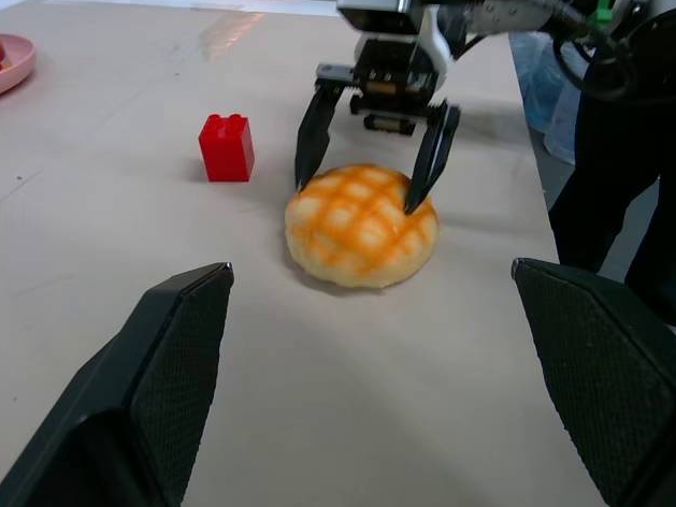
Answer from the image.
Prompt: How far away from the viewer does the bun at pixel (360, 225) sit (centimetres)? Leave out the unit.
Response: 23

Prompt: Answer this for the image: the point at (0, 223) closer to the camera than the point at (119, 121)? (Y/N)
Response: Y

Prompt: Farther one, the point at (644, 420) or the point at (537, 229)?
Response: point at (537, 229)

